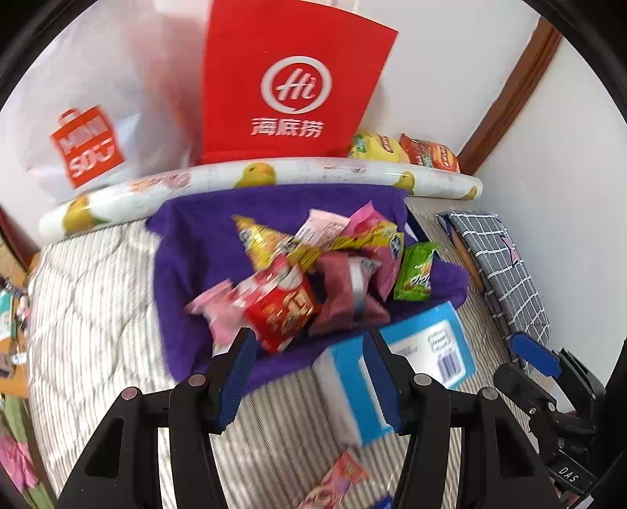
**Estimate the distance from the camera to the surface at (401, 410). [inches]**
2.5 inches

**Let me know the depth of the surface at (128, 273). [inches]**
8.7 inches

**how about the surface at (422, 406), is it farther than 6 inches from the camera**
Nope

**How far away does the surface at (478, 215) sit from the point where this was shot in inches?**
16.3 inches

**Say which is more distant from the camera: the surface at (115, 337) or the surface at (108, 269).**
The surface at (108, 269)

**How far is the surface at (217, 421) from me, looking through this camera in inches?**
2.3 inches

